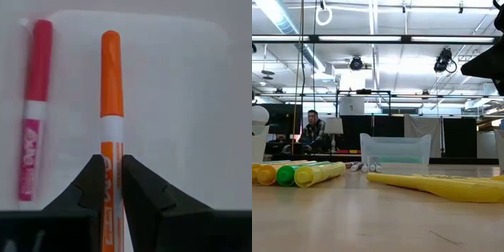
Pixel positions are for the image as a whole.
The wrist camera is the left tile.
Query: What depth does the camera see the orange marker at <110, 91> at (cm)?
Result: ~11.2 centimeters
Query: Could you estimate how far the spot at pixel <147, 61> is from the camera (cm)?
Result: ~14.7 centimeters
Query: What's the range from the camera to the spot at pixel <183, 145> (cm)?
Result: ~15.2 centimeters
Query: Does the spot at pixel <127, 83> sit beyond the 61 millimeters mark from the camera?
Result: Yes
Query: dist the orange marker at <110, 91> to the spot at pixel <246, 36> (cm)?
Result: ~10.1 centimeters
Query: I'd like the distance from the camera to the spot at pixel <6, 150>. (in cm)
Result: ~13.8 centimeters
